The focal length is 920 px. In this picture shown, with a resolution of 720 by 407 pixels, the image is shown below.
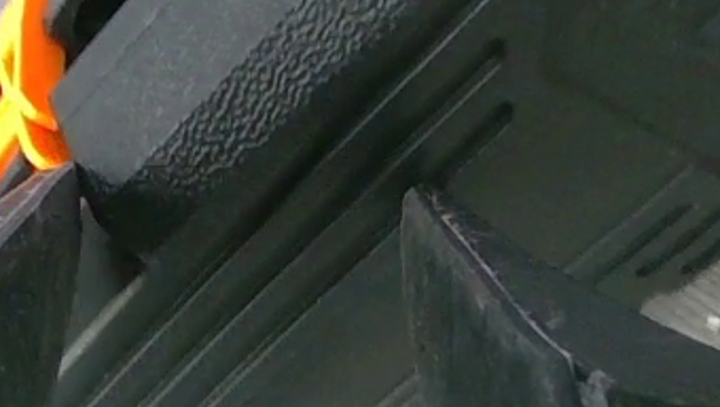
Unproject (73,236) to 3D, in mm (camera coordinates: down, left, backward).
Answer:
(5, 45, -140)

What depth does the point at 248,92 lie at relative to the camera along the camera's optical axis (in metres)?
0.128

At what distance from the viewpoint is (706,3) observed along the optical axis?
0.470 ft

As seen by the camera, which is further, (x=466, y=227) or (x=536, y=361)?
(x=466, y=227)

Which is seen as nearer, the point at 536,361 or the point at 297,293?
the point at 536,361

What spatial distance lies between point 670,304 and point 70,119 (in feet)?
0.520

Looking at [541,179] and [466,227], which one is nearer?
[466,227]

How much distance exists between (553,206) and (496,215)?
0.46 inches

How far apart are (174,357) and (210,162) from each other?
4.3 centimetres

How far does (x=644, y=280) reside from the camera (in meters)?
0.201

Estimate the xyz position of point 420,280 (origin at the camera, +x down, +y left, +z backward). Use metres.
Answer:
(0.011, -0.008, -0.133)

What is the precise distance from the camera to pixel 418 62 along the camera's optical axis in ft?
0.418

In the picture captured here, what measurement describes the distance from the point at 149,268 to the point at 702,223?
111 millimetres

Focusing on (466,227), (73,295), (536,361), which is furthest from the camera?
(73,295)

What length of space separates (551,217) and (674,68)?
33 millimetres

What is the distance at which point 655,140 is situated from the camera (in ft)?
0.530

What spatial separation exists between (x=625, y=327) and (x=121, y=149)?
0.079m

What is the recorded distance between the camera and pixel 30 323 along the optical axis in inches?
4.57

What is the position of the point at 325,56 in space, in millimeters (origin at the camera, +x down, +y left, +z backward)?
(-20, 5, -124)

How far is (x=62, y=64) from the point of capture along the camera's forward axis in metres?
0.156

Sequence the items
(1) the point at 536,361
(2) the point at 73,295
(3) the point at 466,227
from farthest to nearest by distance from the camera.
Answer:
(2) the point at 73,295 > (3) the point at 466,227 > (1) the point at 536,361

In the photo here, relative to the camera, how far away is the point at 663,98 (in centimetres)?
15.4

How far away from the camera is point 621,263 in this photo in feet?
0.621
